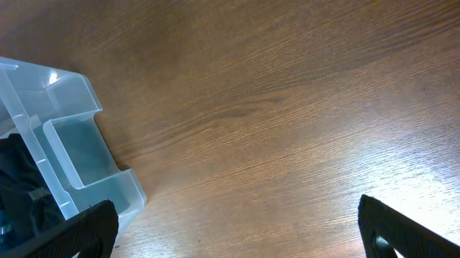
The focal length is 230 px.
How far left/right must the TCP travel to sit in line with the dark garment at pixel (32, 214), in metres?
Looks like 0.287 metres left.
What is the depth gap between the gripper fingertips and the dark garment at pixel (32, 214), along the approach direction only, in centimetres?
Roughly 18.1 centimetres.
